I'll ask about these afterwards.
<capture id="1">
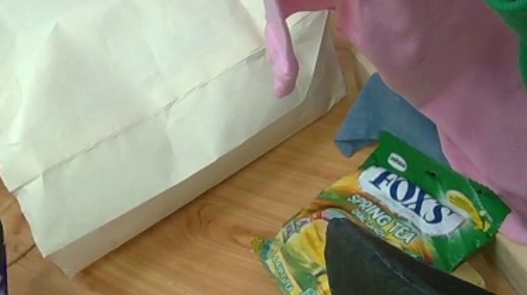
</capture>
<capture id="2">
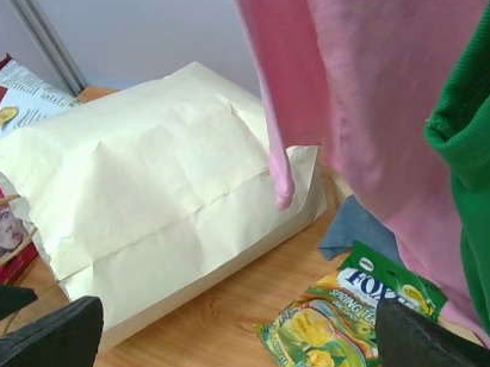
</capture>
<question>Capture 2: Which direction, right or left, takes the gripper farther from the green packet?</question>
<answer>left</answer>
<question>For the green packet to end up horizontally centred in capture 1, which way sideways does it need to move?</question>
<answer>left</answer>
